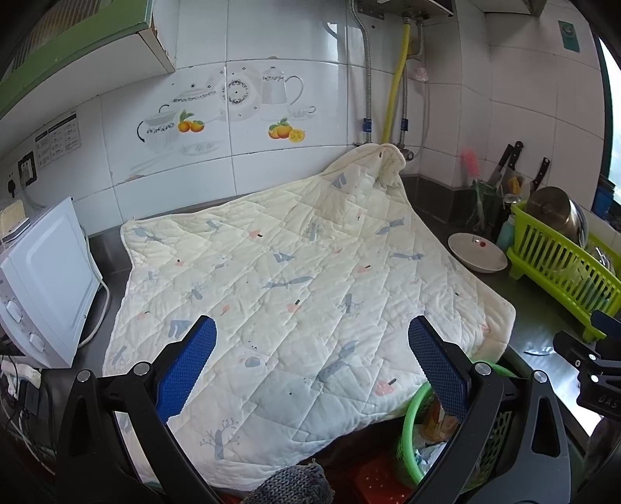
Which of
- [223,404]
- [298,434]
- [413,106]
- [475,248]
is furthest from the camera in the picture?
[413,106]

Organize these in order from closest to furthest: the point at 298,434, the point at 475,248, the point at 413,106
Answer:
the point at 298,434, the point at 475,248, the point at 413,106

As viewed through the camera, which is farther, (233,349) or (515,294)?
(515,294)

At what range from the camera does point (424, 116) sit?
0.678 meters

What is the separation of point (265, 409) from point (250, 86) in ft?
2.116

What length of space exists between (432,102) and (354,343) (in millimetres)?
785

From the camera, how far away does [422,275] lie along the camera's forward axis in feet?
1.581

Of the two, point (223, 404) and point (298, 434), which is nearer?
point (298, 434)

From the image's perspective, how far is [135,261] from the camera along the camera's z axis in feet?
1.666

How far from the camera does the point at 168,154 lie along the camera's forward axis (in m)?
0.465

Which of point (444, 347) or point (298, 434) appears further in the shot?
point (298, 434)

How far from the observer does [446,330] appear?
34.6cm

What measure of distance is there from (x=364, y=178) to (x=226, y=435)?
0.586 metres

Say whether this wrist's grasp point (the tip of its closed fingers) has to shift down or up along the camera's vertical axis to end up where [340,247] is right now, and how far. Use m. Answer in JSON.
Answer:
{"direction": "up", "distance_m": 0.041}

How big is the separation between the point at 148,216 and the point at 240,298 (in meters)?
0.349

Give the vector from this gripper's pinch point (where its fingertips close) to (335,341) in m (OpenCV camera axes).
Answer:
(0.035, 0.107, 0.223)

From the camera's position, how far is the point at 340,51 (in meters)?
0.487

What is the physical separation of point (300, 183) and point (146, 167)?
1.336ft

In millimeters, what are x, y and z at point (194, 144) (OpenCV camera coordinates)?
(-282, -254, 483)

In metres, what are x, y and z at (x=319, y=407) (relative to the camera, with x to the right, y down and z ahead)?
(0.009, 0.203, 0.261)

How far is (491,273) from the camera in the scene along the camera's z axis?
0.489m

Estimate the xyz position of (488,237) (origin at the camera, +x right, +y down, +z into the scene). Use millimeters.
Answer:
(593, -44, 649)

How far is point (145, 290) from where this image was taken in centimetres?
43.5

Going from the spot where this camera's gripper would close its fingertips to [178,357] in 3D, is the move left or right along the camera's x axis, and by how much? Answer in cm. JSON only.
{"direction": "left", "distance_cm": 5.2}

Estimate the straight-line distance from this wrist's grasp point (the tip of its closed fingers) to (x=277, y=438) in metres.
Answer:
0.222

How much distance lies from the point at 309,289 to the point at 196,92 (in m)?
0.517

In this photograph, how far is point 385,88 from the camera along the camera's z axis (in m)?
0.581
